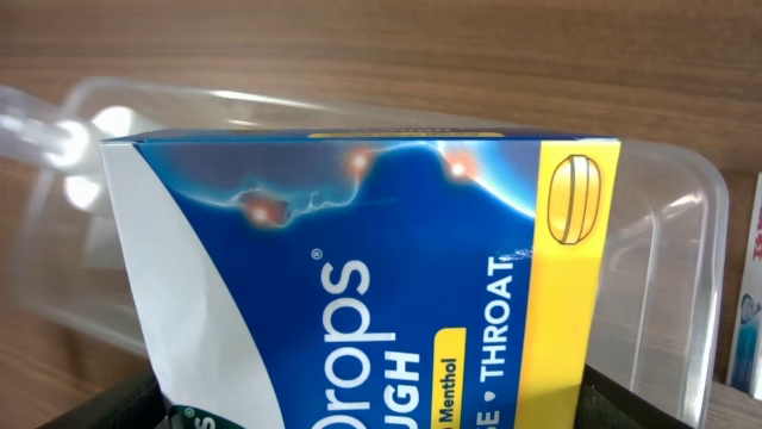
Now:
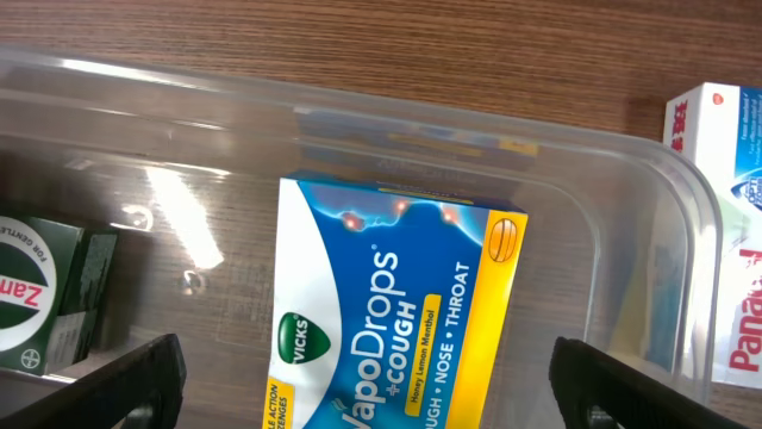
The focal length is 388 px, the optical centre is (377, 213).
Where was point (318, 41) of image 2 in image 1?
[466, 112]
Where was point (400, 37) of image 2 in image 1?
[528, 112]
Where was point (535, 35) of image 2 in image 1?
[638, 114]
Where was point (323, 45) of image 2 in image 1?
[470, 115]
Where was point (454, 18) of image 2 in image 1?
[571, 100]
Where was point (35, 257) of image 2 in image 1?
hidden
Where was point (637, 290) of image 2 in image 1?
[722, 326]
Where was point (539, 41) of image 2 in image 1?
[642, 119]
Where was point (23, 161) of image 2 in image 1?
hidden
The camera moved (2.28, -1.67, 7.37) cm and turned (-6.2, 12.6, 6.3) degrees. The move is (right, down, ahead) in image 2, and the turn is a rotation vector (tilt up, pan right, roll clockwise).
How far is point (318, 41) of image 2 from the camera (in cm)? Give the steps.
Match in image 1: (466, 112)
Lens distortion: small
Corrected for the turn = (466, 112) rotated by (6.2, -12.6, -6.3) degrees = (367, 64)
Shift in x = 367 − 318 = 49 px
Pixels from centre = 367 − 377 = -10 px
Depth = (focal length × move right − pixels from centre × move ahead) / shift = (388 × 2.28 − (-10) × 7.37) / 49 = (884.64 − (-73.7)) / 49 = 958.34 / 49 = 19.6 cm
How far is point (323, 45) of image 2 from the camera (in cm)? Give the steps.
Match in image 1: (470, 115)
Lens distortion: small
Corrected for the turn = (470, 115) rotated by (6.2, -12.6, -6.3) degrees = (371, 67)
Shift in x = 371 − 323 = 48 px
Pixels from centre = 371 − 377 = -6 px
Depth = (focal length × move right − pixels from centre × move ahead) / shift = (388 × 2.28 − (-6) × 7.37) / 48 = (884.64 − (-44.22)) / 48 = 928.86 / 48 = 19.4 cm
